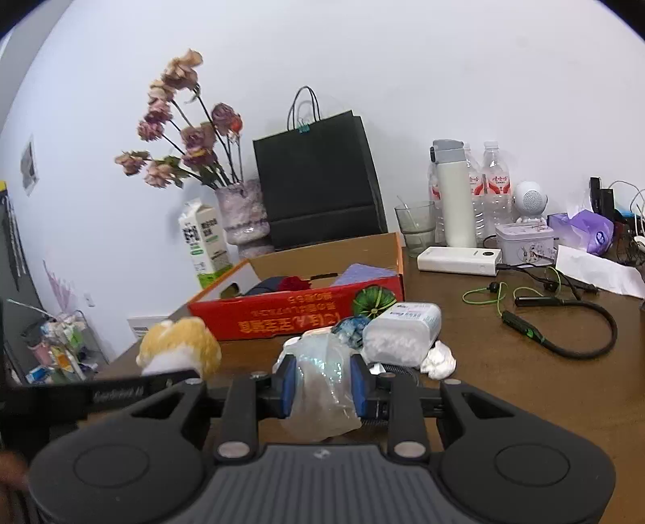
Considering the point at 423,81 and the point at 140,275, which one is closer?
the point at 423,81

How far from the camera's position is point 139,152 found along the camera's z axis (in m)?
0.609

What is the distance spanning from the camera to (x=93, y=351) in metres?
1.455

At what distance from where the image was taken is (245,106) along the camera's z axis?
660 millimetres

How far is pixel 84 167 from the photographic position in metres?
0.931

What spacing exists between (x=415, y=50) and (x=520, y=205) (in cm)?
42.0

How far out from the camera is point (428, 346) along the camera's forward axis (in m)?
0.275

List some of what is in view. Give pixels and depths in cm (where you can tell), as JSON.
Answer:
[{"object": "clear plastic container", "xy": [403, 333]}, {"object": "glass", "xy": [417, 228]}, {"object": "crumpled tissue", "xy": [437, 361], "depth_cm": 26.9}, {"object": "power bank", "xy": [460, 260], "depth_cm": 46.4}, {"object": "crumpled clear plastic bag", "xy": [323, 387]}, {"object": "tin", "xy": [524, 244], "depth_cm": 42.0}]

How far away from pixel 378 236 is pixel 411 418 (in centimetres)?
51.0

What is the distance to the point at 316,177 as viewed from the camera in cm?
59.5

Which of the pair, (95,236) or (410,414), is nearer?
(410,414)

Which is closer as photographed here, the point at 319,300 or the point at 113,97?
the point at 319,300

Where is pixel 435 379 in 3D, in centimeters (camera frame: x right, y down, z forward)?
(10.8, 8.6, 26.8)

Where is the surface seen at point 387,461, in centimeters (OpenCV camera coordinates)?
(1.3, 3.5, 5.3)

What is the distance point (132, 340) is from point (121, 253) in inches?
19.17

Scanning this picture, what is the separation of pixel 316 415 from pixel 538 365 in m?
0.245

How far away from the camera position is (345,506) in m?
0.042

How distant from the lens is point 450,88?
51.1 centimetres
